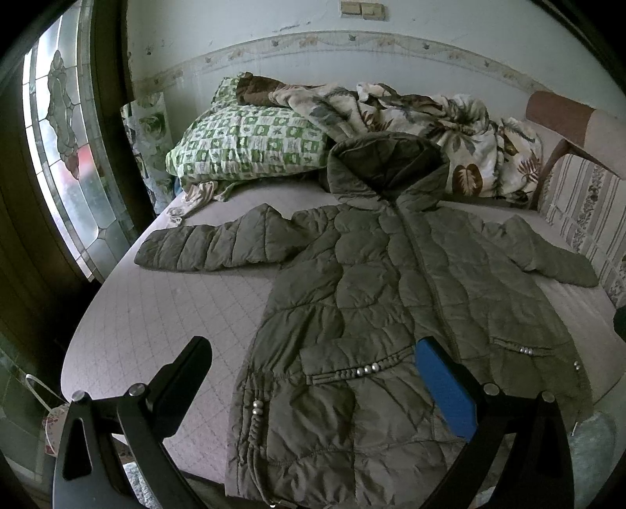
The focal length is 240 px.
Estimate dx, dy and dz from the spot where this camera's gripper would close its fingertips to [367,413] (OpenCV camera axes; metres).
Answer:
(0.059, 0.116, 0.083)

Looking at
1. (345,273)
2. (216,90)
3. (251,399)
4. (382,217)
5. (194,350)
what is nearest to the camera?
(194,350)

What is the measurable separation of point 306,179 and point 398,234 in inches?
16.50

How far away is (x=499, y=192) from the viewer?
57.7cm

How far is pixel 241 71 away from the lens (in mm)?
704

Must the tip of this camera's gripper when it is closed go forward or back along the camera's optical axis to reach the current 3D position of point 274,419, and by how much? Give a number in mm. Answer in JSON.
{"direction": "forward", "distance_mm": 81}

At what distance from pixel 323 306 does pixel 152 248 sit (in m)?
0.435

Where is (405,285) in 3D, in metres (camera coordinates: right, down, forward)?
(0.147, 0.024, 0.352)

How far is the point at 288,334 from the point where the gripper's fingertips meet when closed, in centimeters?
16.5

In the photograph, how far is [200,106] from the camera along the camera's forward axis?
0.798 meters

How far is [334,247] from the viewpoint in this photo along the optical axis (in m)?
0.434

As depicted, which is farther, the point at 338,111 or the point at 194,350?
the point at 338,111

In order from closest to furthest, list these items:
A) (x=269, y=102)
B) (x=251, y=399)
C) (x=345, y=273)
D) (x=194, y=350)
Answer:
(x=194, y=350) < (x=251, y=399) < (x=345, y=273) < (x=269, y=102)

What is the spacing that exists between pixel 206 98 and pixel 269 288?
3.102 feet

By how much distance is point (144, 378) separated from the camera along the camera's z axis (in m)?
0.270

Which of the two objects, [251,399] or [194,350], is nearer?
[194,350]

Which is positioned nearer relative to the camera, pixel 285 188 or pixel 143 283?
pixel 143 283

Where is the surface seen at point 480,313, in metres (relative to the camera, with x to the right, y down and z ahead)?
(0.256, 0.066, 0.293)

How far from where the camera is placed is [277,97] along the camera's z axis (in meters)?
0.582

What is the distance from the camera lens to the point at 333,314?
314 mm

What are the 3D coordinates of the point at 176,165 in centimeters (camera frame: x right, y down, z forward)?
(-44.3, -34.2, 64.5)

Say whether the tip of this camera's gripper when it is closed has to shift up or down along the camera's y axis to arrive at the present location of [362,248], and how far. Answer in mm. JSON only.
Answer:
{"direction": "up", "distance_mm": 72}

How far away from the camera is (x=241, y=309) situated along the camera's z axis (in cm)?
37.0

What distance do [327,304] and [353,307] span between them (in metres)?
0.036

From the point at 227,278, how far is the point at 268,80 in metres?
0.724

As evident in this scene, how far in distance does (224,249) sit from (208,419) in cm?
30.9

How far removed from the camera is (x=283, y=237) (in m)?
0.420
